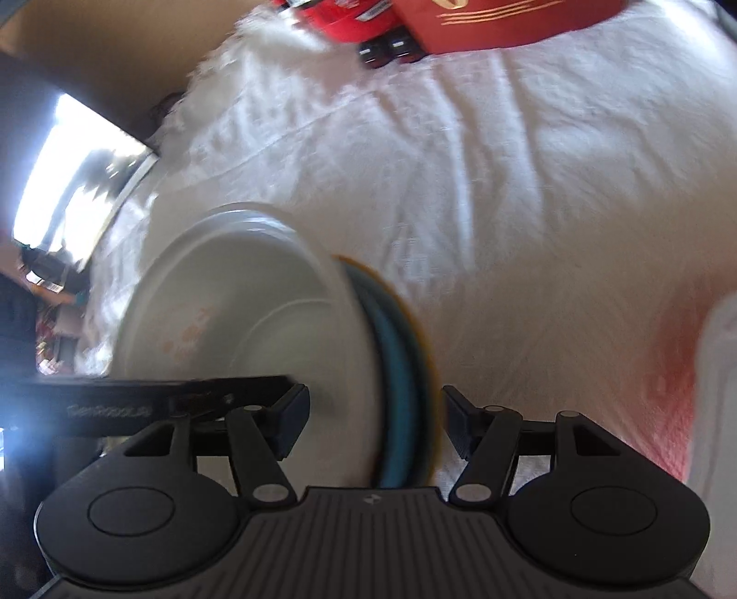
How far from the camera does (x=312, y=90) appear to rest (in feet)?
1.031

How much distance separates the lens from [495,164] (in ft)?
0.628

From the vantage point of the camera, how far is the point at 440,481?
166 mm

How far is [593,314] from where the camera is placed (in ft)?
0.469

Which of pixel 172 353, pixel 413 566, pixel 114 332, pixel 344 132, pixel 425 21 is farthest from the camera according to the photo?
pixel 114 332

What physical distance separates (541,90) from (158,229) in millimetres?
497

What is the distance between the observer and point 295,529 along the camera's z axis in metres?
0.046

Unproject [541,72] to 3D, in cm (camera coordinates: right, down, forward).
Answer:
(12.3, -17.5, 18.2)

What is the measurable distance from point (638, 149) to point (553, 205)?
0.069 metres

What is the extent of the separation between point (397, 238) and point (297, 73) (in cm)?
26.4

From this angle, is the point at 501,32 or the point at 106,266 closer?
the point at 501,32

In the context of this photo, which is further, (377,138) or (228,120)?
(228,120)

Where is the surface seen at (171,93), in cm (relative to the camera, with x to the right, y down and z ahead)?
(-33.8, -37.2, 41.9)

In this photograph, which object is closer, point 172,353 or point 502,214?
point 172,353

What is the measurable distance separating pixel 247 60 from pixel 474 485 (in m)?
0.478

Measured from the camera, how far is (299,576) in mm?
37

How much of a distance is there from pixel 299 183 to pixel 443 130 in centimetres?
14.5

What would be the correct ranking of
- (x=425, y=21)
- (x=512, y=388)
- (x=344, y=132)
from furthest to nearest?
(x=344, y=132)
(x=425, y=21)
(x=512, y=388)

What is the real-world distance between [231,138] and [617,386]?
471 mm

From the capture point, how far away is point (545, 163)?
0.172 metres

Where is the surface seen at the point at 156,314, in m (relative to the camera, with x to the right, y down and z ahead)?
(-0.089, 0.000, 0.123)

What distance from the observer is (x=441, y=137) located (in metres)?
0.221

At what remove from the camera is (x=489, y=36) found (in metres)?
0.199
